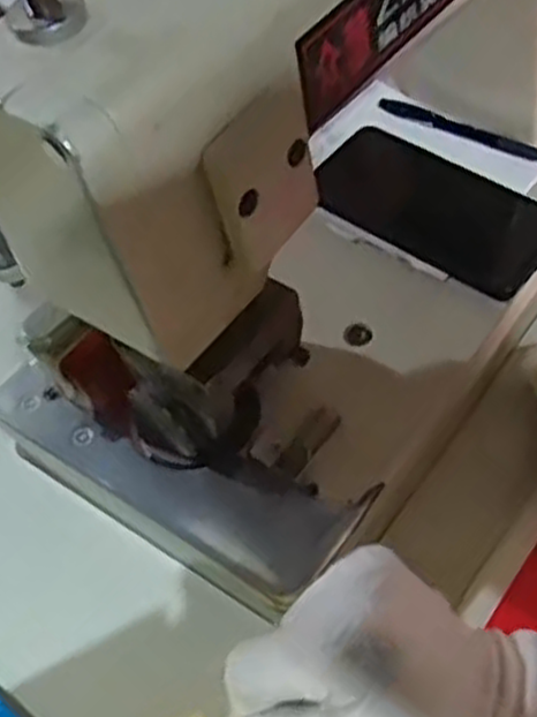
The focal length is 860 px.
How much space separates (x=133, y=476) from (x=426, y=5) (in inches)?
11.52

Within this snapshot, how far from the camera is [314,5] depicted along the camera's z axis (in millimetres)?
353

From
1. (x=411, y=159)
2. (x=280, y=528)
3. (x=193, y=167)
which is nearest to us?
(x=193, y=167)

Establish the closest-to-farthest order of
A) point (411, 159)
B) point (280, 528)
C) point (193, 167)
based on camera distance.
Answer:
1. point (193, 167)
2. point (280, 528)
3. point (411, 159)

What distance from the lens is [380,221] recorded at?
0.676m

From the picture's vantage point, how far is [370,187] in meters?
0.659

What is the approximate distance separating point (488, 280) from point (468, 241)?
0.036m

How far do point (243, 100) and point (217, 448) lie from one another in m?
0.199

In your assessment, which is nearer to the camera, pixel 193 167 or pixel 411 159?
pixel 193 167

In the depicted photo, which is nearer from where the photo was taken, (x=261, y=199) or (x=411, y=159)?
(x=261, y=199)

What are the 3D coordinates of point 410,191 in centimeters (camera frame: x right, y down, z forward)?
(10.6, -12.2, 63.4)

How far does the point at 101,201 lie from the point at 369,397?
235 millimetres

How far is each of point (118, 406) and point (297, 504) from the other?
0.118 meters

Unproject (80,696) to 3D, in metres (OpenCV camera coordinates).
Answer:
(-0.102, 0.187, 0.481)

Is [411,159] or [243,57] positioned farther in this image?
[411,159]

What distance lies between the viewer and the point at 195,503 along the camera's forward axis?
18.92 inches

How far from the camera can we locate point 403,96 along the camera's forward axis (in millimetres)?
652

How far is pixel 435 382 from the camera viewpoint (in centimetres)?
49.0

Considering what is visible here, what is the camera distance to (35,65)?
1.017 ft

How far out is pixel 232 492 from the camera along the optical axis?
482 millimetres

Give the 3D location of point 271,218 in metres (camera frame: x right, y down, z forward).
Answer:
(0.002, -0.058, 0.369)

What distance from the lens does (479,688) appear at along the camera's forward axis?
12.30 inches
